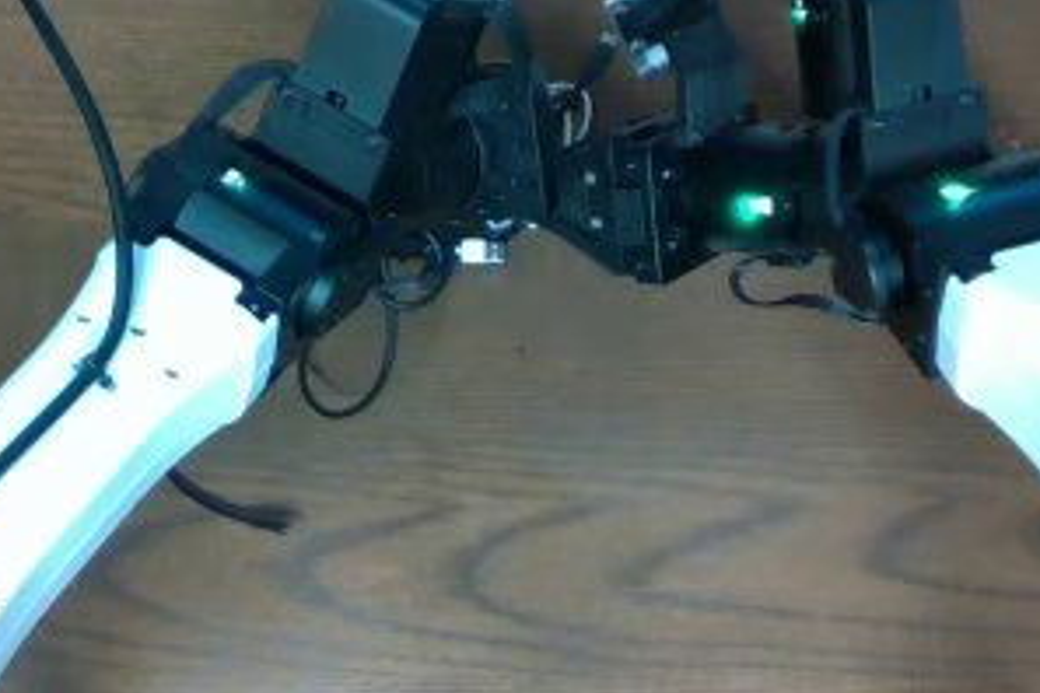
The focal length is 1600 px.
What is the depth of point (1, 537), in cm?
45.6
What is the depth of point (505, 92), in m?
0.671
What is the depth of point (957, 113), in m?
0.619
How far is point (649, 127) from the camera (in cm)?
71.9
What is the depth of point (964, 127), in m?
0.621
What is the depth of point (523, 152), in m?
0.673
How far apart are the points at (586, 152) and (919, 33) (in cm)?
16.5
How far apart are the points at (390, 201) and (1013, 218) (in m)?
0.224
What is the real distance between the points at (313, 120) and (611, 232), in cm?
20.1
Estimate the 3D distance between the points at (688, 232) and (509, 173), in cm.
9.1
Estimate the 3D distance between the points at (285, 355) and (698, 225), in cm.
23.5
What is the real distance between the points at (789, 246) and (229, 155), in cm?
26.6
